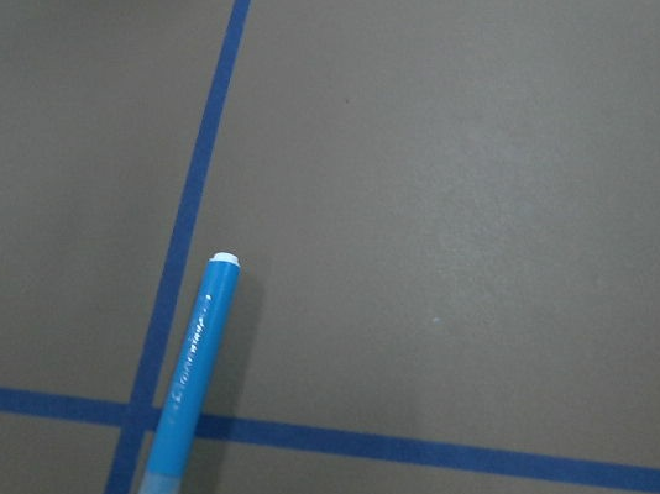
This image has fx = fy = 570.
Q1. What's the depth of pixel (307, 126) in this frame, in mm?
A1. 315 millimeters

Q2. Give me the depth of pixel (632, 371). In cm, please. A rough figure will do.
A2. 26 centimeters

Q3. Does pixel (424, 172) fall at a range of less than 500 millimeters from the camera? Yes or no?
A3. Yes

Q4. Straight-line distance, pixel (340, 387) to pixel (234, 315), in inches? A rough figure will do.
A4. 2 inches

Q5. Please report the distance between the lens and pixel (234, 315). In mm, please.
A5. 264 millimeters

